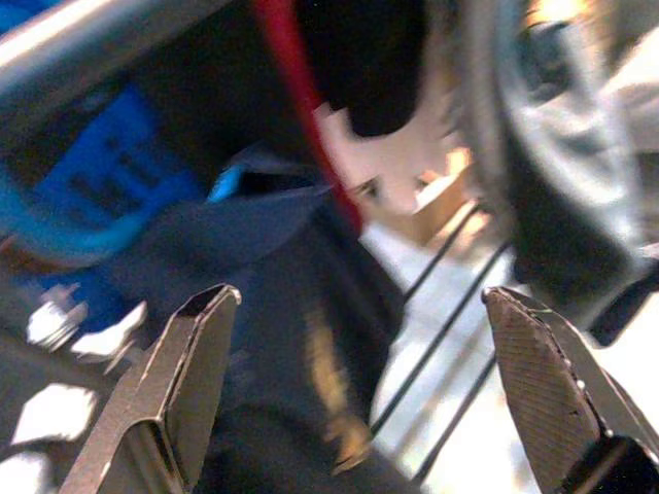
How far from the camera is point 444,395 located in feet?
2.935

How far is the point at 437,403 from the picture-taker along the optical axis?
0.888 metres

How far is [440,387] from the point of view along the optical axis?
909 millimetres

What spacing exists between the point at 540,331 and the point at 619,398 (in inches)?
0.71

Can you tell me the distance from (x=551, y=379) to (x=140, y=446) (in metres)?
0.072

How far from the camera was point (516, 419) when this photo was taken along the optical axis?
96mm

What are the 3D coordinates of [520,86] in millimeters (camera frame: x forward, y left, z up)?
(259, -117, 98)

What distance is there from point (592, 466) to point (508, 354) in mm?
31

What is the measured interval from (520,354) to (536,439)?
0.017 meters

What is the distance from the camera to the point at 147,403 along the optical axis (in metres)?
0.068

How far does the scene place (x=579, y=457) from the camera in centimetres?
7.1

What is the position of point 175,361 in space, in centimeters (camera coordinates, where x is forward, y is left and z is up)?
(7.6, 2.8, -2.1)

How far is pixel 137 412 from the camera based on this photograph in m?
0.067

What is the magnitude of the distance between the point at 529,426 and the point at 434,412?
86.8 centimetres

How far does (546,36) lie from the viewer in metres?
0.245

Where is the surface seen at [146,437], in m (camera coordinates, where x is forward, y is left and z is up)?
(0.067, 0.029, -0.031)

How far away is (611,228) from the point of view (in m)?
0.241
